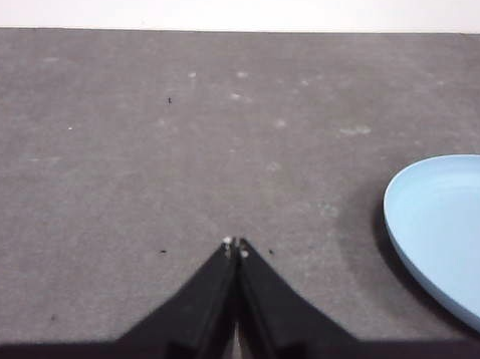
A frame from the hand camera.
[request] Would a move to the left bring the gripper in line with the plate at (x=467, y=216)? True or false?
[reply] False
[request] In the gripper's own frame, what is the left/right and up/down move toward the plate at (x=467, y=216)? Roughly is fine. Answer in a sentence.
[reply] It's 18 cm right and 9 cm down in the gripper's frame.
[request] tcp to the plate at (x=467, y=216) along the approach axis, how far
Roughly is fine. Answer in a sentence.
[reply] Counting only the direction the gripper points, the plate at (x=467, y=216) is ahead of the jaw tips by 20 cm.
